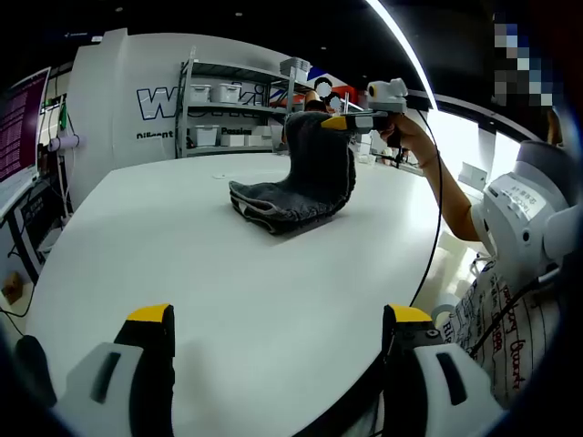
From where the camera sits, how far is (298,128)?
351 mm

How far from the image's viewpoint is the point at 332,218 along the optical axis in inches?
14.74

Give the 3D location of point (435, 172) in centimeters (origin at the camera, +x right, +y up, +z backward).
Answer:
(29.9, 9.4, -28.8)

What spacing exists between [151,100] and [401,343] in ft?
9.548

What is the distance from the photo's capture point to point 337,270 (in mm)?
225

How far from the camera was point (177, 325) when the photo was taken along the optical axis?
127 mm

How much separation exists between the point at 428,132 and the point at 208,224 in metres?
6.930

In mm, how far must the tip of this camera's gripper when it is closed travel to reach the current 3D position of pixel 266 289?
68

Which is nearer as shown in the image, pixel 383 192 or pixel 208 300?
pixel 208 300

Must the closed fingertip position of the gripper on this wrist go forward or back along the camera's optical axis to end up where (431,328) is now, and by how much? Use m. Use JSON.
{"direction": "back", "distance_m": 0.056}

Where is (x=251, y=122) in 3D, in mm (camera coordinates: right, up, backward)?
(-560, 1590, -2824)

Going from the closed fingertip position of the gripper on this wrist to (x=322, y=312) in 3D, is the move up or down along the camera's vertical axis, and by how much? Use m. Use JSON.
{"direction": "down", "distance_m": 0.037}

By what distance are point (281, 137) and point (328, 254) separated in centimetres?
180.7

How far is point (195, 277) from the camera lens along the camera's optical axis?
0.614 feet

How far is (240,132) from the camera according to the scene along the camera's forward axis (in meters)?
2.765

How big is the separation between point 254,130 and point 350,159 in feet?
8.465

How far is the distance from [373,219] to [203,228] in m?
0.336

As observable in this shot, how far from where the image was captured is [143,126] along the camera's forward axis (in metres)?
1.752

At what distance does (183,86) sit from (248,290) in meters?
2.684

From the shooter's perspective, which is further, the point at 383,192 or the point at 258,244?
the point at 383,192

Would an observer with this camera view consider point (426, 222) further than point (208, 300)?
Yes

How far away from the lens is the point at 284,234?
29.5 cm

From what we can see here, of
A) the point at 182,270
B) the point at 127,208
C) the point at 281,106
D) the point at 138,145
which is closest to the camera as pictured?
the point at 182,270

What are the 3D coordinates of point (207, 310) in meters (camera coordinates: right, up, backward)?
(-0.072, -0.083, -0.151)

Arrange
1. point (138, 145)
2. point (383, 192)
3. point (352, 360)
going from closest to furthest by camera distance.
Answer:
point (352, 360)
point (383, 192)
point (138, 145)

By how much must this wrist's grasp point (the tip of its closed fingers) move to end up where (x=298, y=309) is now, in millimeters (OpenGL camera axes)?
(14, -34, -42)

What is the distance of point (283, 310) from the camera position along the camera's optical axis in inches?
6.42
